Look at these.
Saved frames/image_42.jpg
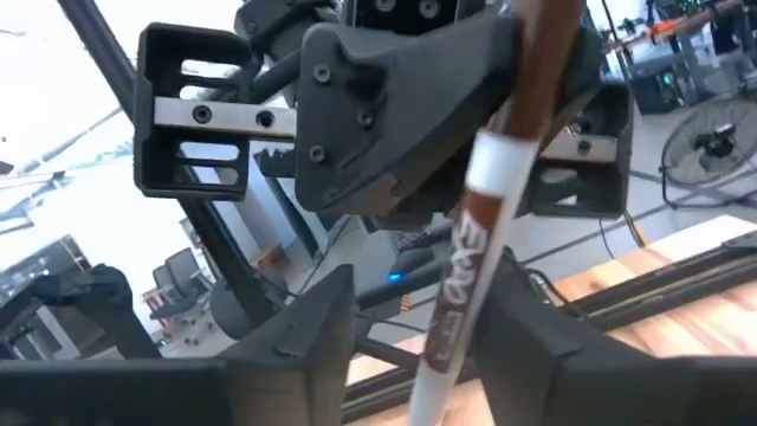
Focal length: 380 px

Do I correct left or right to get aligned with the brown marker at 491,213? right
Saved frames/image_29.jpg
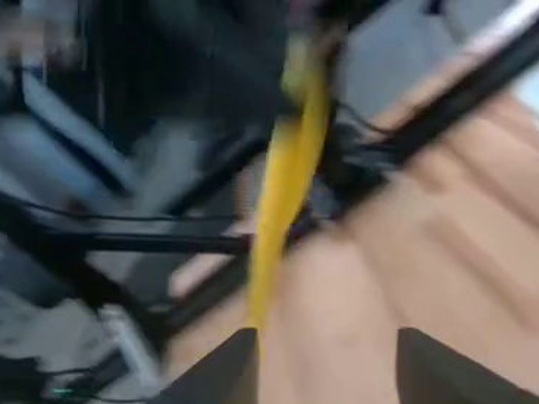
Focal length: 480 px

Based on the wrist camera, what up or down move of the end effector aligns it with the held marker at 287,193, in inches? up: 0.9 inches
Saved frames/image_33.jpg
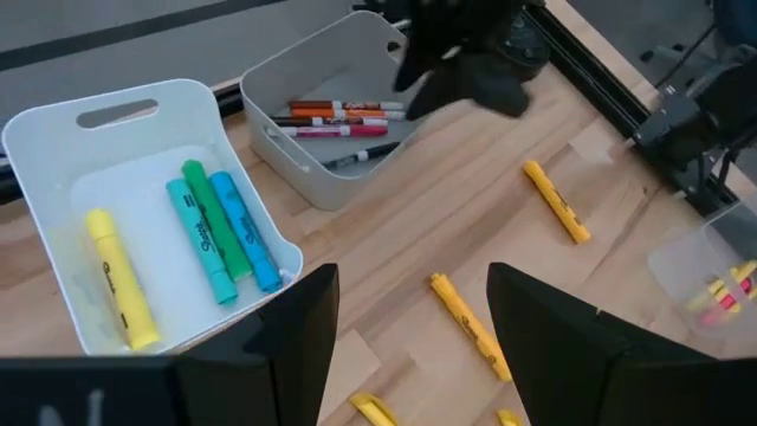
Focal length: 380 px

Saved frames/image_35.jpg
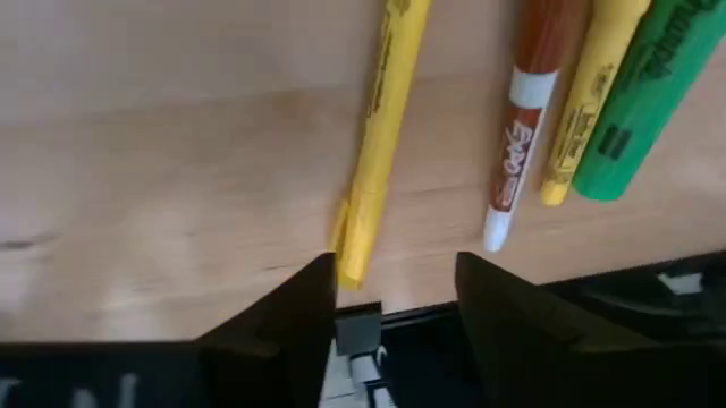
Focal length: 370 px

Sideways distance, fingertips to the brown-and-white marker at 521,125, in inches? right: 1.5 inches
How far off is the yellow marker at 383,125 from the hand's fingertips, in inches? about 1.7 inches
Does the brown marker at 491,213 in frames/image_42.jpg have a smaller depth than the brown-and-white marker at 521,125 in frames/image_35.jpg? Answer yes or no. yes
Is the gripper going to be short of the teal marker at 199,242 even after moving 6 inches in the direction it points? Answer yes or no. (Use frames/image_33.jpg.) yes
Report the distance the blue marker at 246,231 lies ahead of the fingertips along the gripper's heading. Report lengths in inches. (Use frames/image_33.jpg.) about 8.3 inches
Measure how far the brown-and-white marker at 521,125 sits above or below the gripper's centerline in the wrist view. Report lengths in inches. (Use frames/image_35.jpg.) up: 1.6 inches
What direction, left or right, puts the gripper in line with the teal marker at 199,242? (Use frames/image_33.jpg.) left
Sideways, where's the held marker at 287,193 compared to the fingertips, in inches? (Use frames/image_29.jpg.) left: 0.4 inches
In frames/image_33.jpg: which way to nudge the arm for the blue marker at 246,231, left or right left
